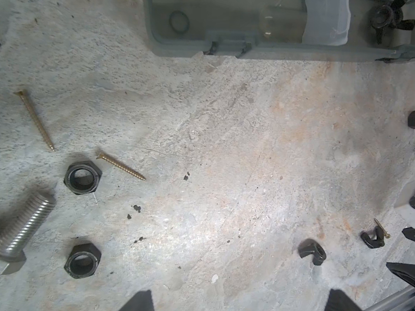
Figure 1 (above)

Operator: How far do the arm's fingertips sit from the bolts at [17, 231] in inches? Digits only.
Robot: 6.1
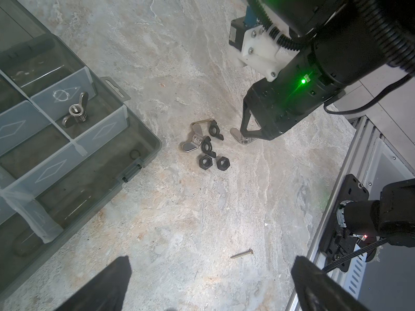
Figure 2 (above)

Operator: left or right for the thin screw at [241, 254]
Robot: right
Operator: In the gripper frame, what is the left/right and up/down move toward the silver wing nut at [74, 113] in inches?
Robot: 7.4 left / 1.6 up
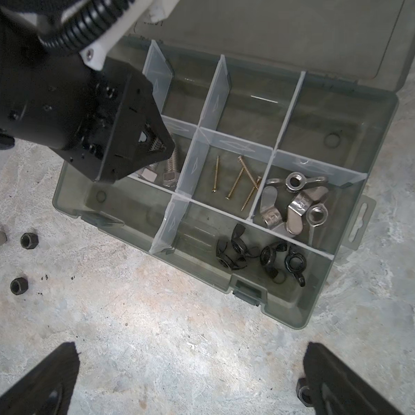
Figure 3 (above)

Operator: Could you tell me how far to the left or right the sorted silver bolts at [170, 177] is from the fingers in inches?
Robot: 0.8 left
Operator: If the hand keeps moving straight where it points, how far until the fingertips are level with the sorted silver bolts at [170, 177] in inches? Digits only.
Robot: 8.5
